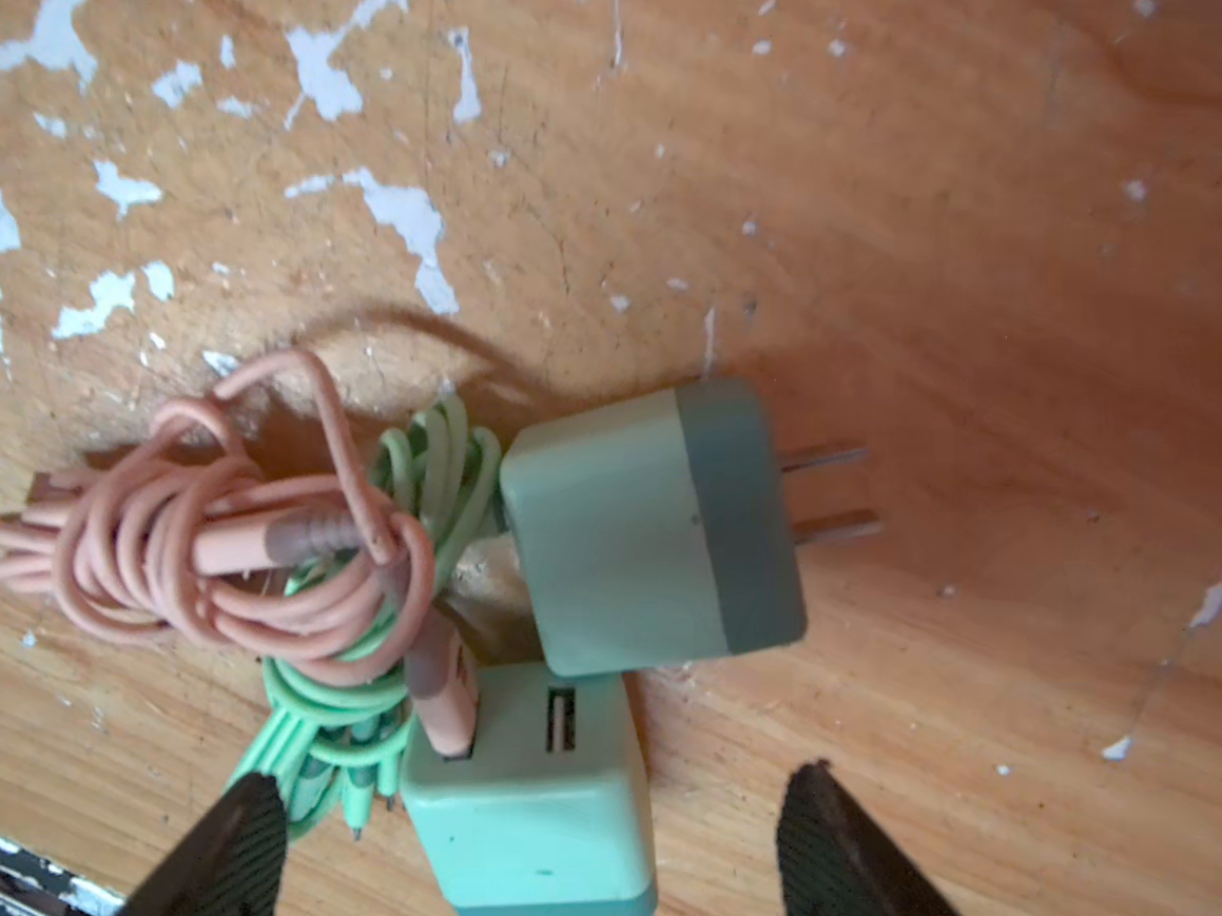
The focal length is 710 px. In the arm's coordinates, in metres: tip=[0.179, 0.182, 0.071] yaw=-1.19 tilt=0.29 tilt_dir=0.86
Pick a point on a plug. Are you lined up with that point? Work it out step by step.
Plug: pixel (531, 818)
Going straight down, the gripper lands at: (550, 660)
Gap right in the picture ≈ -0.002 m
Gap up in the picture ≈ -0.023 m
Picture right, in the arm's axes = (cos(yaw), sin(yaw)) = (cos(-1.19), sin(-1.19)) = (0.372, -0.928)
Picture up, in the arm's axes = (-sin(yaw), cos(yaw)) = (0.928, 0.372)
Move = gap right × picture right + gap up × picture up = -0.002 × (0.372, -0.928) + (-0.023) × (0.928, 0.372) = (-0.022, -0.007) m
Target = tip + move = (0.179, 0.182) + (-0.022, -0.007) = (0.157, 0.175) m
Length of the move = √((-0.022)² + (-0.007)²) = 0.023 m
Lined up (within 0.02 m)? 0.023 ≥ 0.02, so no
